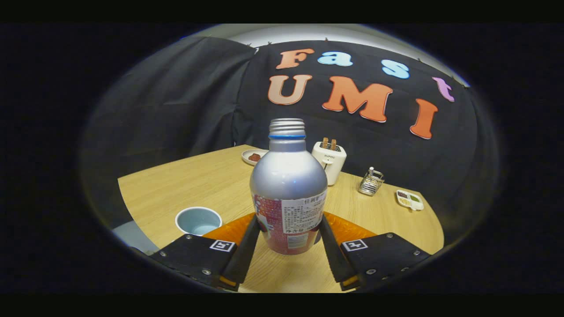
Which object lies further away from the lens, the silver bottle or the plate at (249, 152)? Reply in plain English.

Of the silver bottle and the plate at (249, 152), the one sitting further away is the plate.

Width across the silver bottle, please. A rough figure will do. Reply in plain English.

The physical width of the silver bottle comes out to 6cm.

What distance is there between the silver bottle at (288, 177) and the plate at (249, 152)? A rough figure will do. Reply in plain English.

The distance separating the silver bottle at (288, 177) and the plate at (249, 152) is roughly 73cm.

